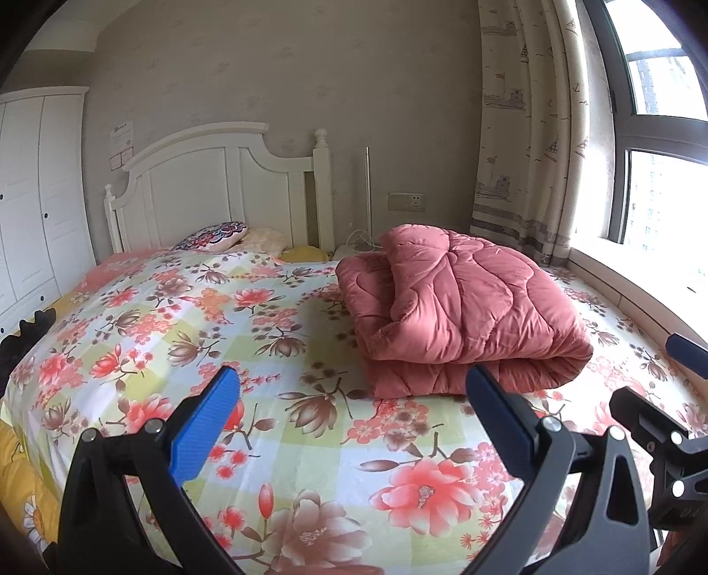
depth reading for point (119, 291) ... 42 centimeters
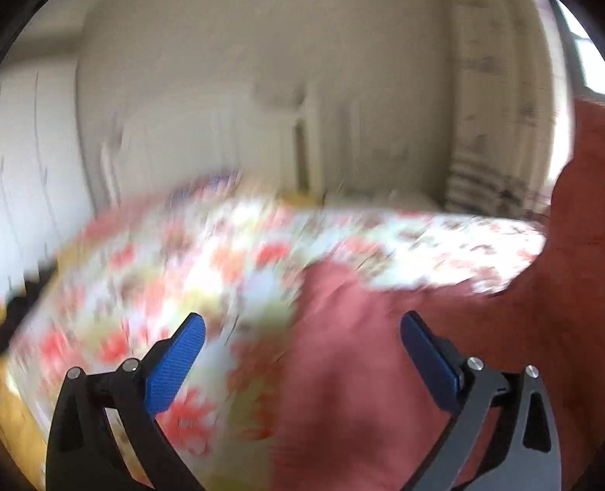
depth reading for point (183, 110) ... 105 centimeters
